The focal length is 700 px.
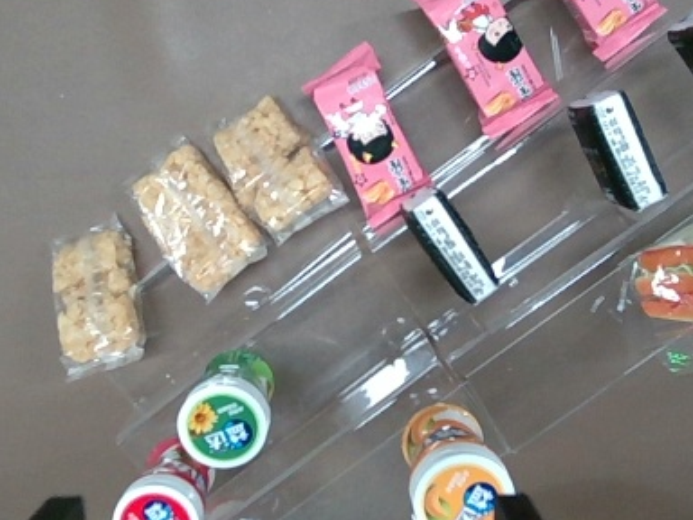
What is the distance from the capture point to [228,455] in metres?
0.430

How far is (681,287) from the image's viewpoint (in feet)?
1.331

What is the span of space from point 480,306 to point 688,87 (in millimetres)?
242

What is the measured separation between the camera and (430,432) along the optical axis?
412mm

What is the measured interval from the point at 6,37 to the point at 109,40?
83mm

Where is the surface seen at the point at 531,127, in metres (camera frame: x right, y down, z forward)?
(0.131, -0.094, 0.494)

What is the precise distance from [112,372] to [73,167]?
177 millimetres

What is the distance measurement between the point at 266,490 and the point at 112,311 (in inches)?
7.94

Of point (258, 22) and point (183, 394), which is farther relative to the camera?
point (183, 394)

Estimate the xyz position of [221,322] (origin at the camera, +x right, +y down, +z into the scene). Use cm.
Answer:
(-10.6, 5.3, 59.0)

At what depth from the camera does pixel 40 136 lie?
0.567m

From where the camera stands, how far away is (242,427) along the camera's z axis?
427mm

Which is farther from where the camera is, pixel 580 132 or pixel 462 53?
pixel 462 53

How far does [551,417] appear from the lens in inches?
23.77

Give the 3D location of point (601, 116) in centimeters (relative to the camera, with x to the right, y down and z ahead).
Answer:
(15.7, -8.8, 42.7)

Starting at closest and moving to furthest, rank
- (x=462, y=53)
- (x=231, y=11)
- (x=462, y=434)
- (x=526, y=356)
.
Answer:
(x=462, y=434), (x=462, y=53), (x=231, y=11), (x=526, y=356)

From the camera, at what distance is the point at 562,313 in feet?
1.942

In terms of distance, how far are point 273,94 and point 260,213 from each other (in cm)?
10.5

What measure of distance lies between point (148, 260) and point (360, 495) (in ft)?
0.901

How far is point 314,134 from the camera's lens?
56.7 cm

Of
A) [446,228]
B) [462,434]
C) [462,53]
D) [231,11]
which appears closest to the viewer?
[462,434]

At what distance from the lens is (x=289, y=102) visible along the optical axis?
564 mm
